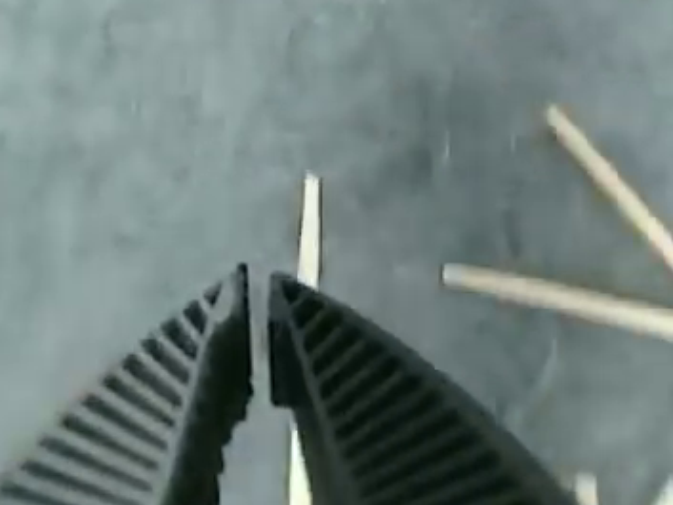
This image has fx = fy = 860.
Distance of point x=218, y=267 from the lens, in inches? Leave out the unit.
8.9
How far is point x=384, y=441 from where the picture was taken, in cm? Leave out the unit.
9.7
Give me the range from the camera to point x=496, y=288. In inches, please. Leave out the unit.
9.0
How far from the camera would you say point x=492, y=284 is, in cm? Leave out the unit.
23.0
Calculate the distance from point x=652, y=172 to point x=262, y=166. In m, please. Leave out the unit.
0.108
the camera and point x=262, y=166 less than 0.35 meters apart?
Yes.
